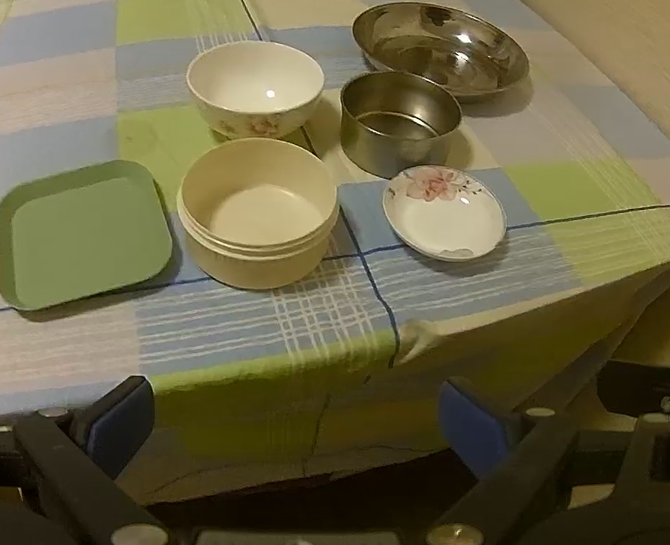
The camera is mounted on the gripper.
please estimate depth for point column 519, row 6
approx. 781 mm

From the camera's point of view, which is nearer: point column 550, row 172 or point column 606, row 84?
point column 550, row 172

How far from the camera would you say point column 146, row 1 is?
approx. 664 mm

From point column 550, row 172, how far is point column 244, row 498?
approx. 768 mm

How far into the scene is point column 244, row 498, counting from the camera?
approx. 930 mm

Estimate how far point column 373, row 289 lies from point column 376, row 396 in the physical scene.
approx. 256 mm

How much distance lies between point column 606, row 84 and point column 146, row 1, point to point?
approx. 665 mm

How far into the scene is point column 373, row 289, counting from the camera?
approx. 406 mm

